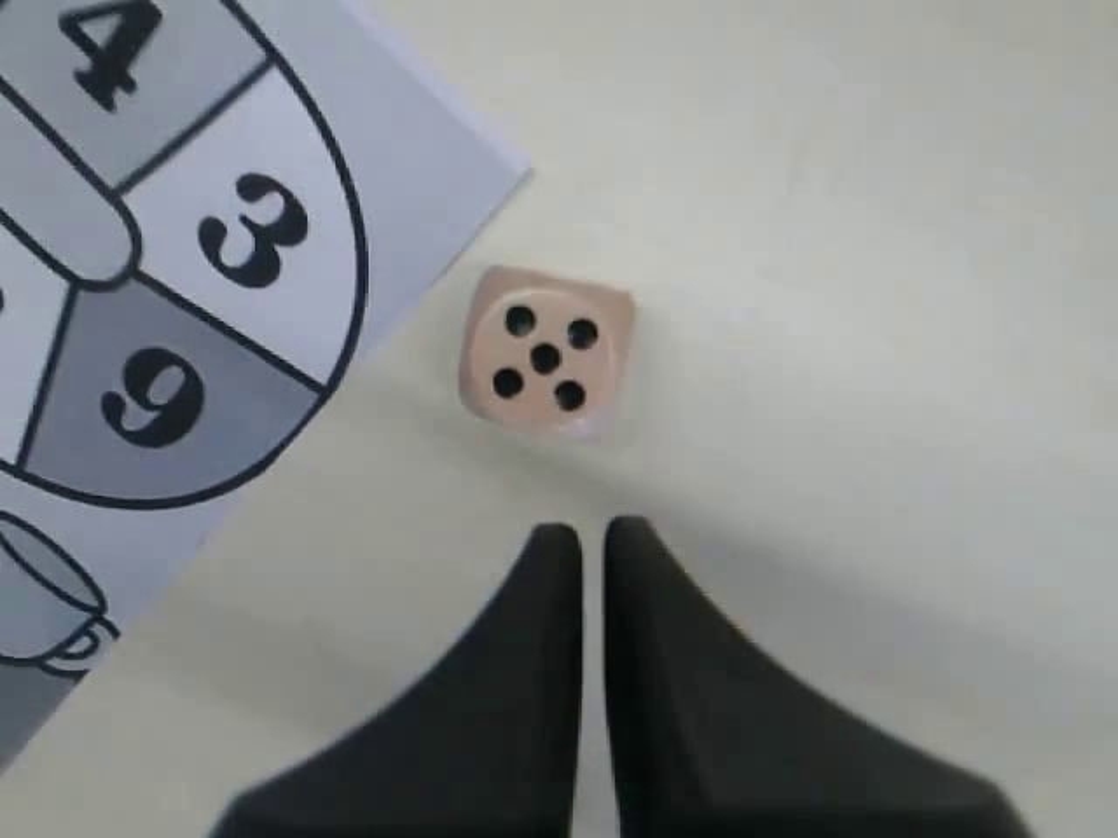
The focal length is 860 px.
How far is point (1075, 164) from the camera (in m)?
0.173
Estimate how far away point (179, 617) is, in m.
0.191
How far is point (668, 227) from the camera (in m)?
0.176
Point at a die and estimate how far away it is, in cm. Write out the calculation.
Location: (545, 348)
Opposite edges: (465, 337), (623, 370)
Size in the image = √((623 − 465)² + (370 − 337)²) = 161 px
Actual size ≈ 2.9 cm
Distance from the camera = focal length × actual size ÷ size in the image = 860 × 2.9 ÷ 161 = 15.5 cm
